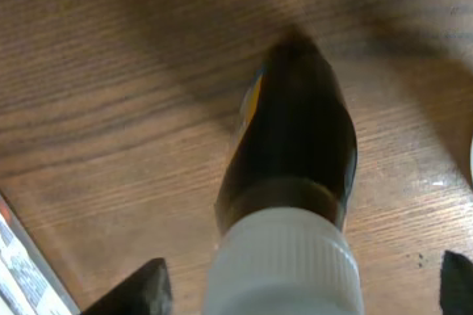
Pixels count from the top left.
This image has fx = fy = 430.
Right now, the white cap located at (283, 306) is 27 mm from the gripper tips.
